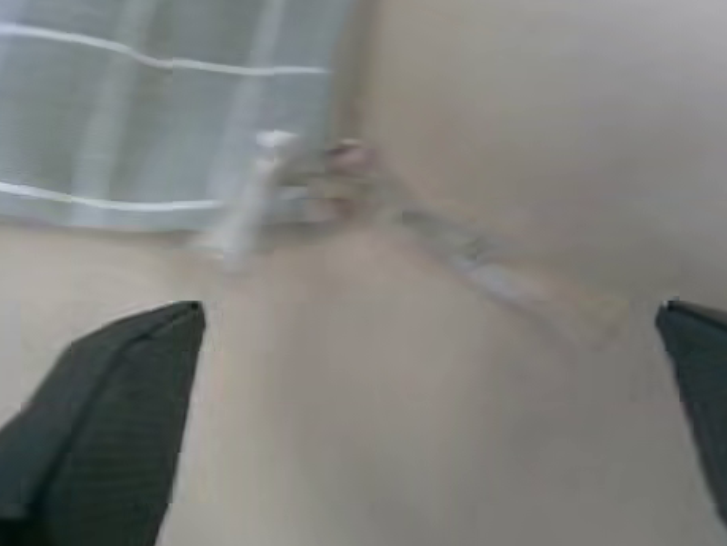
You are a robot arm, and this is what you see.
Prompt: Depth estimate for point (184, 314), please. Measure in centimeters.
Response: Around 9.4 cm.

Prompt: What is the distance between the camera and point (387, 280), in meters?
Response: Around 0.127 m.

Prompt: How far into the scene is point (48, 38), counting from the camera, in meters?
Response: Around 0.141 m.

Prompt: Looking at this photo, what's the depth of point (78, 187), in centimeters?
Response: Around 13.2 cm.

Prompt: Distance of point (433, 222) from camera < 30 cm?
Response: Yep.

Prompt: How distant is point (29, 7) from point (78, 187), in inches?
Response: Around 1.9 in.

